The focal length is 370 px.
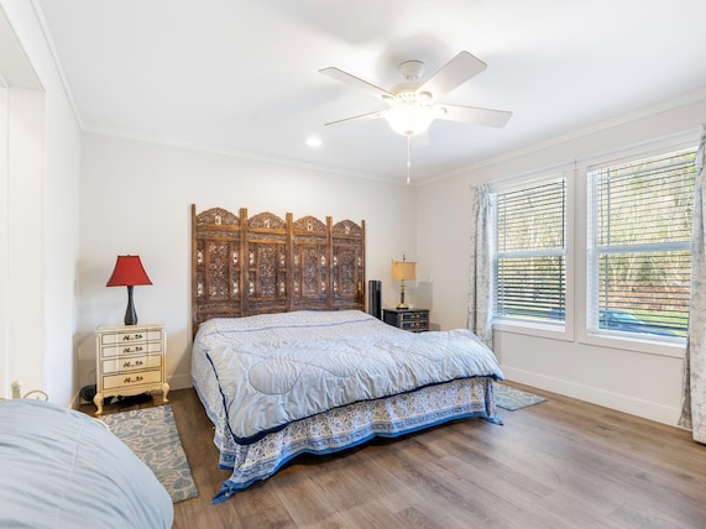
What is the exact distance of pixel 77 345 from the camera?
3487 millimetres

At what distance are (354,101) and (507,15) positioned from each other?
129 cm

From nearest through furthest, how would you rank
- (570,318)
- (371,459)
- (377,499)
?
(377,499)
(371,459)
(570,318)

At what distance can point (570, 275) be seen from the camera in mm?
3607

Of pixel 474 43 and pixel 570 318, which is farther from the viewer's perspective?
pixel 570 318

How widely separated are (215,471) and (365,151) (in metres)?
3.35

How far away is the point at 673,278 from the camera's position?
9.77 ft

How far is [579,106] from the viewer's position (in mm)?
3035

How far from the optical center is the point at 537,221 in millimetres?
4004

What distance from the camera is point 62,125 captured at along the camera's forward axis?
2.78 metres

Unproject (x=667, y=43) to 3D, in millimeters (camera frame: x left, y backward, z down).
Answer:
(-1903, -2184, -1337)

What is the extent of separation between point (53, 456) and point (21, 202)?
2112 mm

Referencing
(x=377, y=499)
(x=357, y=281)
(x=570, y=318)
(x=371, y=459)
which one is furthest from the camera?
(x=357, y=281)

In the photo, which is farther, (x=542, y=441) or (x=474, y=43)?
(x=542, y=441)

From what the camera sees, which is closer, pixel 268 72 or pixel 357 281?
pixel 268 72

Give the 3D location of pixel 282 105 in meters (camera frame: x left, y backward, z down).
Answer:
(0.58, -3.08, -1.32)

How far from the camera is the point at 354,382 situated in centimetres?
241

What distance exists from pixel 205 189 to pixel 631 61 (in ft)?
12.8

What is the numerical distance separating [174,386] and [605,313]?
4.34 m

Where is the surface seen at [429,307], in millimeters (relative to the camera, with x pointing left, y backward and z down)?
(-1109, -5290, 612)

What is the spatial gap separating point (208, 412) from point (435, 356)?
69.2 inches

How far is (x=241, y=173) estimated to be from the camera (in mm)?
4333

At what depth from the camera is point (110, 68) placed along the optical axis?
2575 mm
